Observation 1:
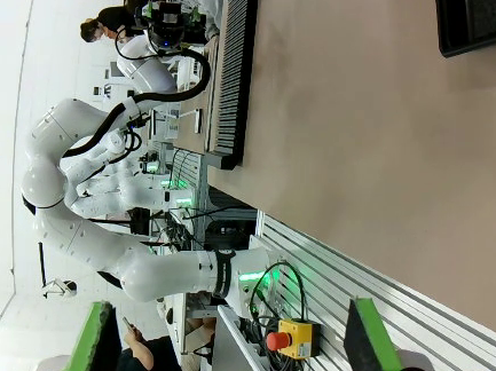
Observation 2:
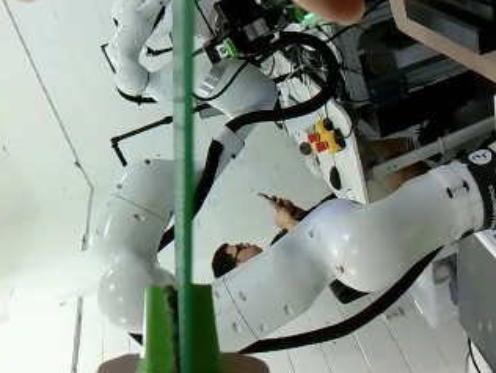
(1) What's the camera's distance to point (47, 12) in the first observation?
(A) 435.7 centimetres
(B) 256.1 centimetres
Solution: (A) 435.7 centimetres
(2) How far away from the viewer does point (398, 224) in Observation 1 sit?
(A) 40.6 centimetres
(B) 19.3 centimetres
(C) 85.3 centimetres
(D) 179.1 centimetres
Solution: (A) 40.6 centimetres
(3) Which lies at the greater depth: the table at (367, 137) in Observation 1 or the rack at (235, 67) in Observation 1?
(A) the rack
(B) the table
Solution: (A) the rack
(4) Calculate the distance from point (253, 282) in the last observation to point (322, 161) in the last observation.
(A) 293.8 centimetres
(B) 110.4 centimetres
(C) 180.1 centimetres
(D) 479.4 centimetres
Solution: (C) 180.1 centimetres
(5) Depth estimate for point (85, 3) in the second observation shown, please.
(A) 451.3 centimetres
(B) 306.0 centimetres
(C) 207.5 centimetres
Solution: (A) 451.3 centimetres
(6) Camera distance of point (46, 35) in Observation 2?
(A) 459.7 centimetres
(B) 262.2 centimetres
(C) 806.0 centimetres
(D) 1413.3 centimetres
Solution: (A) 459.7 centimetres
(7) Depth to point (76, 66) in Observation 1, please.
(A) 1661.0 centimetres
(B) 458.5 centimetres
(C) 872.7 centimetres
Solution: (B) 458.5 centimetres
